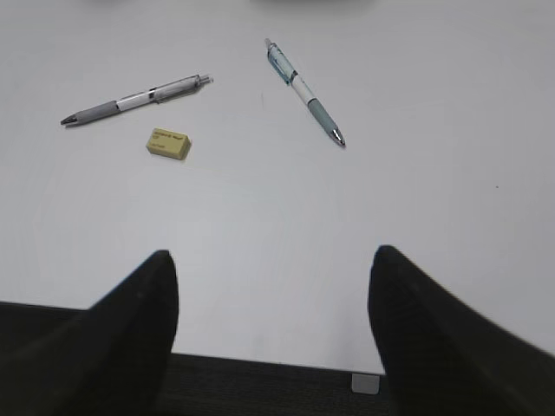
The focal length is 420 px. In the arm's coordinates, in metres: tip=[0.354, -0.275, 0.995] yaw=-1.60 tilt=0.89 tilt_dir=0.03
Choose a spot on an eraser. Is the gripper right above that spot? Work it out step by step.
Eraser: pixel (169, 143)
Going straight down, the gripper lands at: (290, 357)
Offset right in the picture: about -0.103 m
Offset up in the picture: about 0.181 m
Picture right, in the arm's axes = (cos(yaw), sin(yaw)) = (cos(-1.60), sin(-1.60)) = (-0.029, -1.000)
Picture up, in the arm's axes = (-sin(yaw), cos(yaw)) = (1.000, -0.029)
Move = offset right * picture right + offset up * picture up = -0.103 * (-0.029, -1.000) + 0.181 * (1.000, -0.029) = (0.184, 0.098) m
New position = tip + move = (0.354, -0.275) + (0.184, 0.098) = (0.538, -0.177) m
Length of the move = sqrt(0.184^2 + 0.098^2) = 0.208 m
Lined up (within 0.02 m)? 0.208 >= 0.02, so no
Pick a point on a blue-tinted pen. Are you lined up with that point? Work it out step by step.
Blue-tinted pen: pixel (305, 91)
Going straight down, the gripper lands at: (290, 357)
Offset right in the picture: about 0.021 m
Offset up in the picture: about 0.238 m
Picture right, in the arm's axes = (cos(yaw), sin(yaw)) = (cos(-1.60), sin(-1.60)) = (-0.029, -1.000)
Picture up, in the arm's axes = (-sin(yaw), cos(yaw)) = (1.000, -0.029)
Move = offset right * picture right + offset up * picture up = 0.021 * (-0.029, -1.000) + 0.238 * (1.000, -0.029) = (0.237, -0.028) m
New position = tip + move = (0.354, -0.275) + (0.237, -0.028) = (0.591, -0.303) m
Length of the move = sqrt(0.237^2 + (-0.028)^2) = 0.239 m
Lined up (within 0.02 m)? 0.239 >= 0.02, so no
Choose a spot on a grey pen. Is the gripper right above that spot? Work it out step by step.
Grey pen: pixel (138, 98)
Going straight down, the gripper lands at: (290, 357)
Offset right in the picture: about -0.139 m
Offset up in the picture: about 0.233 m
Picture right, in the arm's axes = (cos(yaw), sin(yaw)) = (cos(-1.60), sin(-1.60)) = (-0.029, -1.000)
Picture up, in the arm's axes = (-sin(yaw), cos(yaw)) = (1.000, -0.029)
Move = offset right * picture right + offset up * picture up = -0.139 * (-0.029, -1.000) + 0.233 * (1.000, -0.029) = (0.237, 0.132) m
New position = tip + move = (0.354, -0.275) + (0.237, 0.132) = (0.591, -0.143) m
Length of the move = sqrt(0.237^2 + 0.132^2) = 0.271 m
Lined up (within 0.02 m)? 0.271 >= 0.02, so no
